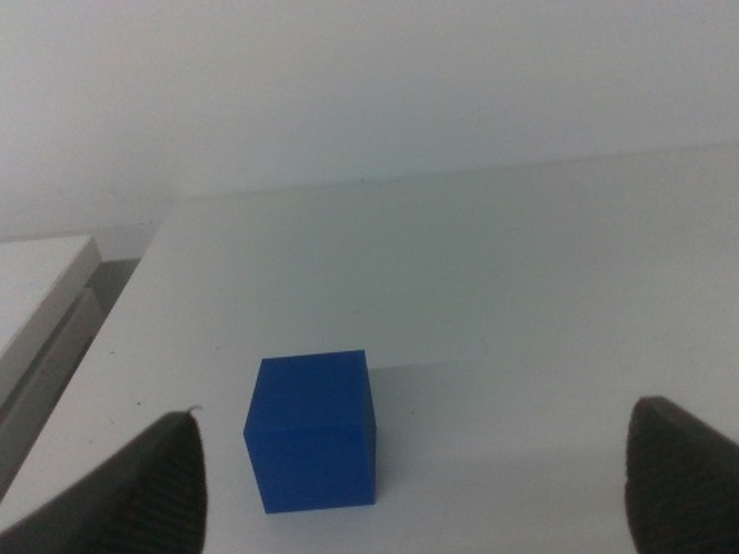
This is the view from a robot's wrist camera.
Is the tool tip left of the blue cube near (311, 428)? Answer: no
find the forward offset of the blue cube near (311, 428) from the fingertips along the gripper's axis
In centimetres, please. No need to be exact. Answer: about 15 centimetres
